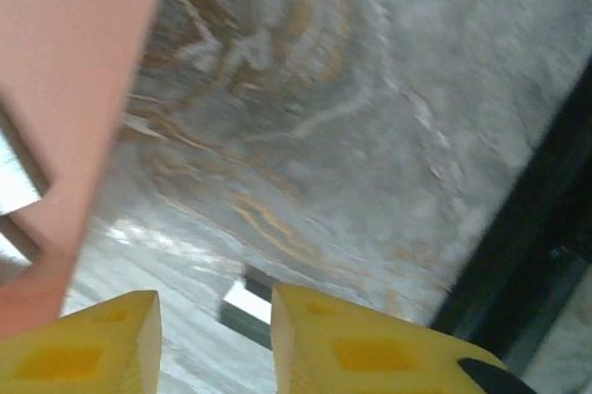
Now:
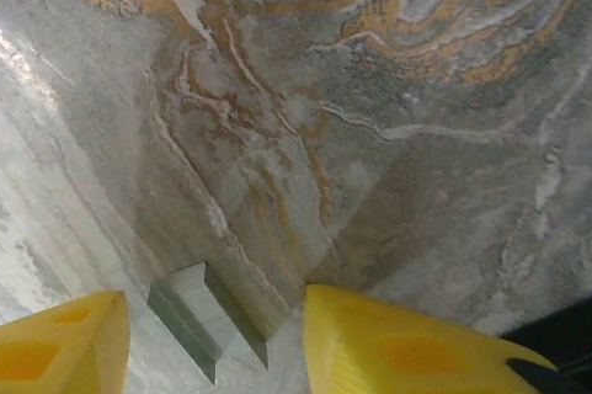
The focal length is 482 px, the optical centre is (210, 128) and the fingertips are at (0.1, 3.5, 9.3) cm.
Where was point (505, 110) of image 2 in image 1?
[356, 83]
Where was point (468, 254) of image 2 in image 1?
[410, 183]
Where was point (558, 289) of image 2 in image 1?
[494, 176]
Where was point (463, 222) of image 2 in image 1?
[388, 163]
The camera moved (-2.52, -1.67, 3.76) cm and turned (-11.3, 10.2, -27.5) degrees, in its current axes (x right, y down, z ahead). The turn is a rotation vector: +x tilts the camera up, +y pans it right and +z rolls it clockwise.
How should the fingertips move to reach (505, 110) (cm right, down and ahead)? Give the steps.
Match in image 1: (356, 83)
Lens distortion: small
With the camera's turn undone = (356, 83) rotated by (11.3, -10.2, 27.5) degrees = (298, 44)
Disparity in x = 298 - 505 = -207 px
Pixels from centre = 298 - 210 = 88 px
Depth = (focal length * move right - pixels from centre * move ahead) / disparity = (482 * (-2.52) - 88 * 3.76) / (-207) = (-1214.64 - 330.88) / (-207) = -1545.52 / (-207) = 7.5 cm
Right of the camera = (x - centre x) * depth / focal length = (505 - 210) * 7.5 / 482 = 4.6 cm
Down from the camera = (y - centre y) * depth / focal length = (110 - 128) * 7.5 / 482 = -0.3 cm
Offset = (right, down, depth) - fingertips = (4.6, -0.3, 7.5) - (0.1, 3.5, 9.3) = (4.5, -3.8, -1.8) cm
Is that point where the fingertips would close? no
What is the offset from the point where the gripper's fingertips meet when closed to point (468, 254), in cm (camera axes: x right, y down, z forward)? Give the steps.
Match in image 1: (410, 183)
Lens distortion: small
With the camera's turn undone = (410, 183) rotated by (11.3, -10.2, 27.5) degrees = (293, 151)
Disparity in x = 293 - 468 = -175 px
Pixels from centre = 293 - 210 = 83 px
Depth = (focal length * move right - pixels from centre * move ahead) / disparity = (482 * (-2.52) - 83 * 3.76) / (-175) = (-1214.64 - 312.08) / (-175) = -1526.72 / (-175) = 8.7 cm
Right of the camera = (x - centre x) * depth / focal length = (468 - 210) * 8.7 / 482 = 4.7 cm
Down from the camera = (y - centre y) * depth / focal length = (254 - 128) * 8.7 / 482 = 2.3 cm
Offset = (right, down, depth) - fingertips = (4.7, 2.3, 8.7) - (0.1, 3.5, 9.3) = (4.6, -1.2, -0.6) cm
Is that point where the fingertips would close? maybe
